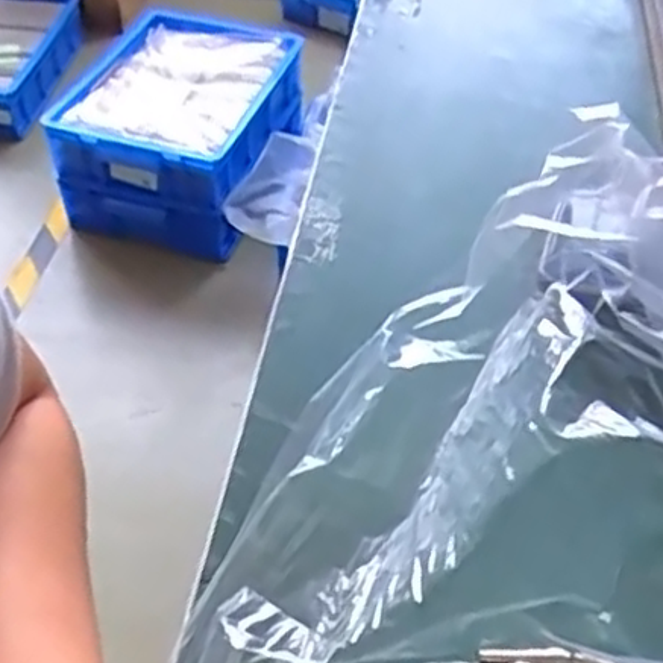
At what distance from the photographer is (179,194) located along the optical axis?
151.1 centimetres

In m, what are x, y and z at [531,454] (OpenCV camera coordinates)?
(0.060, 0.037, 0.278)

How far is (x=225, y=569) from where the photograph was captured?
12.79 inches

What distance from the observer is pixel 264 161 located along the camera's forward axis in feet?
4.854

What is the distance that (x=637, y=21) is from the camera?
0.618 meters

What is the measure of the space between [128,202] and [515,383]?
1.335 metres

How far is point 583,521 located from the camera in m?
0.284

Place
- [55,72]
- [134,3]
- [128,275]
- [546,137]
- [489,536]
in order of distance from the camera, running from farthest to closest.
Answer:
1. [134,3]
2. [55,72]
3. [128,275]
4. [546,137]
5. [489,536]

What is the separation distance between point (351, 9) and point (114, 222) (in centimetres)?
85.2

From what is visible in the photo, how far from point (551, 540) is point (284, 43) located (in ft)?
5.114

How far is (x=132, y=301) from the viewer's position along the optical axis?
1593mm

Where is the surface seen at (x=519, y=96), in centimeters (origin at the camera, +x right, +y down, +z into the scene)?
(11.3, -14.2, 55.6)

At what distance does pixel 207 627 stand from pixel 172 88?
1418mm

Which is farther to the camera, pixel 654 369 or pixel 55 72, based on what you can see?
pixel 55 72

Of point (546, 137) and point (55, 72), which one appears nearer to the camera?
point (546, 137)

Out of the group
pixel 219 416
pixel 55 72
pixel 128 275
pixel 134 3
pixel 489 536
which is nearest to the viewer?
pixel 489 536

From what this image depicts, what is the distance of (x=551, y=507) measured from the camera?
0.914 ft

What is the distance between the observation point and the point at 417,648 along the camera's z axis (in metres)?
0.294

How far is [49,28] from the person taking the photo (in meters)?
2.017

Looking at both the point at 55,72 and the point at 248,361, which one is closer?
the point at 248,361

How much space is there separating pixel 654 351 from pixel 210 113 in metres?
1.377

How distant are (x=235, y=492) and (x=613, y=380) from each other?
144 millimetres

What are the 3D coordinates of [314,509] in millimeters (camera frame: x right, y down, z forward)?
(-6, 61, 325)
